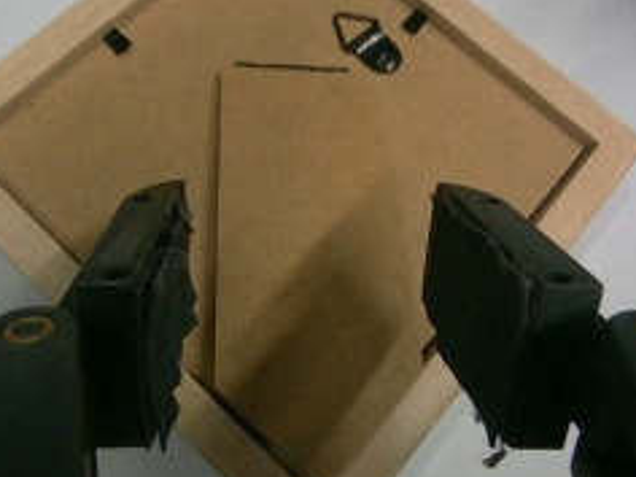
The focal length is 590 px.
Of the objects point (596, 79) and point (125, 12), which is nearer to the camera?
point (125, 12)

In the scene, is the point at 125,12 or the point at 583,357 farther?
the point at 125,12

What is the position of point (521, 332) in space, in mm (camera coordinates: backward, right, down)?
(-77, 25, 12)

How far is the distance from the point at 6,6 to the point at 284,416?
0.455 feet

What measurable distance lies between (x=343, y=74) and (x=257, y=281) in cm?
5.5

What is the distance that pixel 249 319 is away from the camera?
0.120m

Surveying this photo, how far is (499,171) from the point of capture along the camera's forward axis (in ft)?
0.461

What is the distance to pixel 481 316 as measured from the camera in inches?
3.40

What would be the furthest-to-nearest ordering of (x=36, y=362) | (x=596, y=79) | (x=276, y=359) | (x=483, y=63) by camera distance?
(x=596, y=79), (x=483, y=63), (x=276, y=359), (x=36, y=362)

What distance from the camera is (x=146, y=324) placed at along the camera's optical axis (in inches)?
2.89

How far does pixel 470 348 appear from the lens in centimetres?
8.9

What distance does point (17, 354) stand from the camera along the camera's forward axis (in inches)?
2.42

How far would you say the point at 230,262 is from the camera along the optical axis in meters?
0.122

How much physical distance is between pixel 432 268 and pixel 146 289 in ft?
0.162

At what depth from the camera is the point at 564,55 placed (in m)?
0.185

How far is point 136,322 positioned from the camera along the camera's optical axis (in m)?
0.071

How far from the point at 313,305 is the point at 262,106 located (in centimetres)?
4.7

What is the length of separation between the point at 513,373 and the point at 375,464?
4.9 centimetres

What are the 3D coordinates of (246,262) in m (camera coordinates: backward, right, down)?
(-0.122, -0.015, 0.005)

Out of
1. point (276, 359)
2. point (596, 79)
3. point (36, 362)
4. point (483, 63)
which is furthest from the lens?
point (596, 79)

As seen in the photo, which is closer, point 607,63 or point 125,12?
point 125,12

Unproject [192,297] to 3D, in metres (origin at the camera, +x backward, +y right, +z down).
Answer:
(-0.095, -0.021, 0.010)

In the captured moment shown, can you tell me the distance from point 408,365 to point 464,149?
5.2 centimetres
